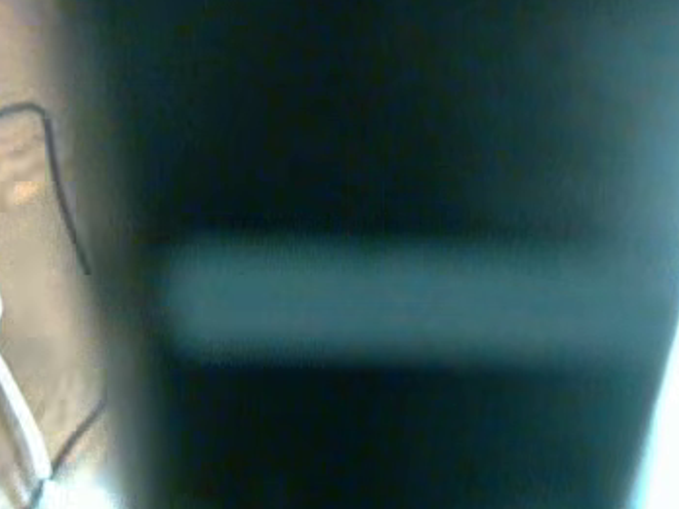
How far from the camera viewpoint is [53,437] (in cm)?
52.8

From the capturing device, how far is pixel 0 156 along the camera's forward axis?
573 mm

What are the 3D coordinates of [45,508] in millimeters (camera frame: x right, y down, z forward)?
(-229, 197, 487)

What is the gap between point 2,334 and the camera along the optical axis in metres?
0.501

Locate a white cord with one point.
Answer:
[14,410]

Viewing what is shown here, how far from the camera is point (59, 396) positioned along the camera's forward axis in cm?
55.2

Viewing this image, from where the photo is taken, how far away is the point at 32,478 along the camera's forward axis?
485 millimetres

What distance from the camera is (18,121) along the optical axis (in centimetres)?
62.4

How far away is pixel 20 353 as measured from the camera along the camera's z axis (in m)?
0.516

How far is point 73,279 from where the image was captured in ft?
2.097
